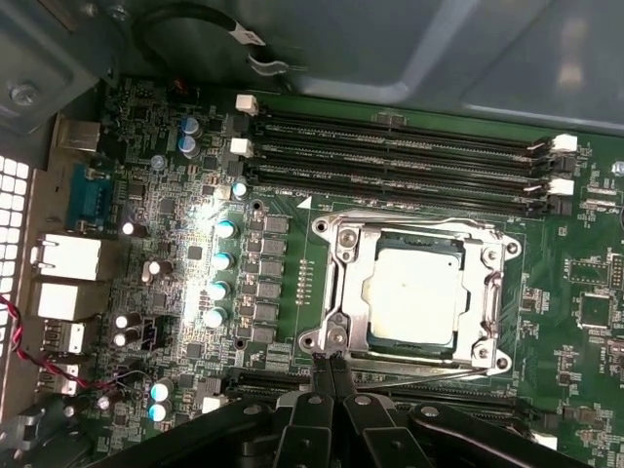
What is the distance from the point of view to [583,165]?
195 millimetres

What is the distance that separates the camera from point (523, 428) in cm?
17.8

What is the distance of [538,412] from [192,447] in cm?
15.9

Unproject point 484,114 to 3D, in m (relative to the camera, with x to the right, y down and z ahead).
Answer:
(0.086, -0.063, 0.191)

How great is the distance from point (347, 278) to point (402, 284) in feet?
0.08

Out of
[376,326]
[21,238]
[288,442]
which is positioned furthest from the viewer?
[376,326]

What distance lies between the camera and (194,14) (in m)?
0.13

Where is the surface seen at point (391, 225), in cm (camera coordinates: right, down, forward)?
(3.9, -0.8, 18.7)

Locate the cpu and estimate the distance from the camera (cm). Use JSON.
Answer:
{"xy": [414, 291], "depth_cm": 18.2}

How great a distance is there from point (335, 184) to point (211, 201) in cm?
6.2

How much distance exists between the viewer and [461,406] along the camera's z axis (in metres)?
0.18

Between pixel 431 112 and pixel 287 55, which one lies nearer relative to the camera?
pixel 287 55

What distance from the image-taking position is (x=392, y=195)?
18.9 cm

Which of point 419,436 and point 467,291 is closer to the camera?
point 419,436

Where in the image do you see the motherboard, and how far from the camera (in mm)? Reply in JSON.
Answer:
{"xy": [282, 243], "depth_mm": 182}

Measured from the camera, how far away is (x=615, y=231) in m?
0.19

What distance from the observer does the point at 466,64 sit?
150mm

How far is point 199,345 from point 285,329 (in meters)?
0.04

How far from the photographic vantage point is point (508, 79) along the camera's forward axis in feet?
0.52
